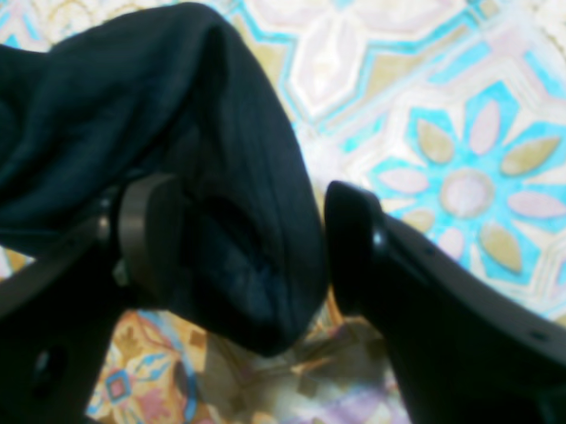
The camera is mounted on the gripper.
Q1. The table at x=459, y=177 — depth? Answer in inches.
A1. 4.9

Q2. Measure point x=540, y=161 to the table at x=459, y=177, straight line. Answer in inches.
A2. 0.9

Q3. I need to know if point x=487, y=28 is closer than 3 inches to the camera. (Y/N)
A3. N

Q4. which of point x=540, y=161 and point x=168, y=364 does the camera see from farther away
A4. point x=168, y=364

